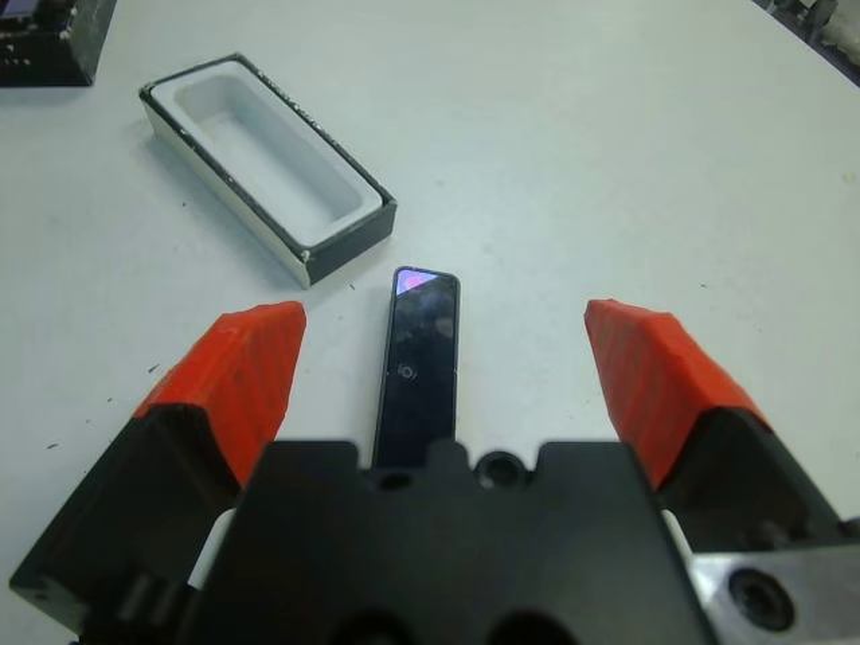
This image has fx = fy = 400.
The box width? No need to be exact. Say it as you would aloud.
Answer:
Five centimetres.
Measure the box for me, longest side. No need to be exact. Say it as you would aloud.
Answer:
Eleven centimetres.
